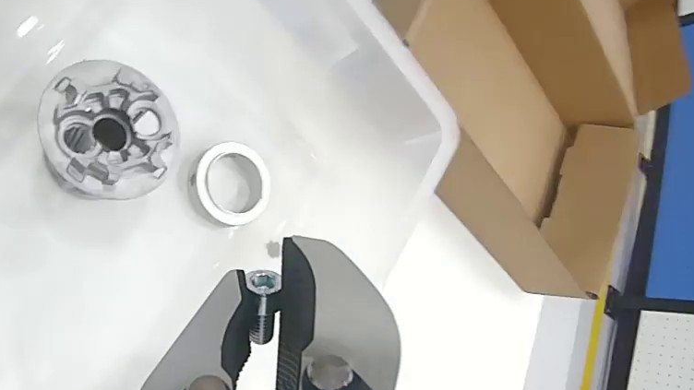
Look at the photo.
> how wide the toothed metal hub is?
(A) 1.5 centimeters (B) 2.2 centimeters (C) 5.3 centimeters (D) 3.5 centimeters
C
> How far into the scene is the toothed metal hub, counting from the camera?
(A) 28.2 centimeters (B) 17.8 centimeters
B
